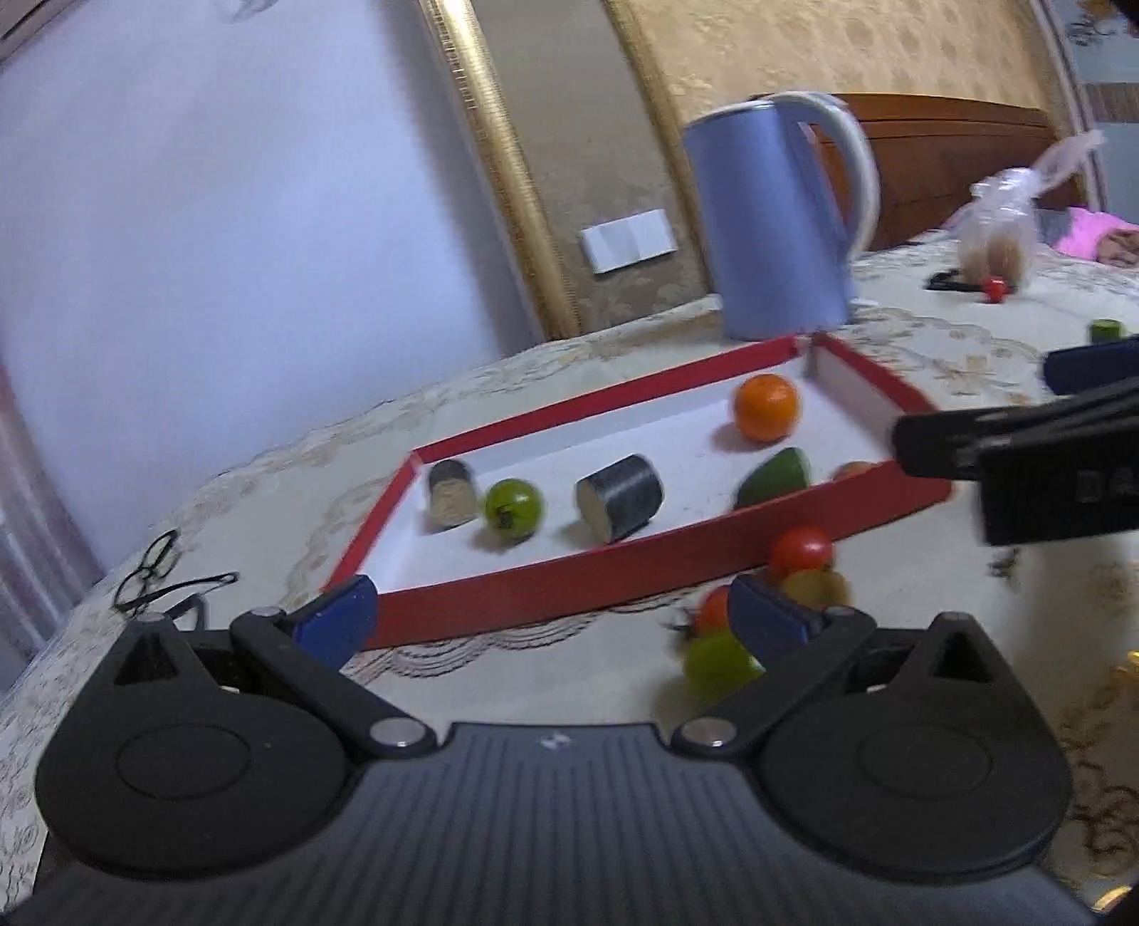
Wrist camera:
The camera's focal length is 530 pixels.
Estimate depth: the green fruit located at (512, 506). Its depth is about 28.0 cm.
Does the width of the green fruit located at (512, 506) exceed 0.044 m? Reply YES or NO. NO.
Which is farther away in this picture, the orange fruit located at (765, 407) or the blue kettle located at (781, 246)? The blue kettle is the farther one.
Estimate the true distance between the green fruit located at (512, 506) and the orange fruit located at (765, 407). Around 15.4 cm.
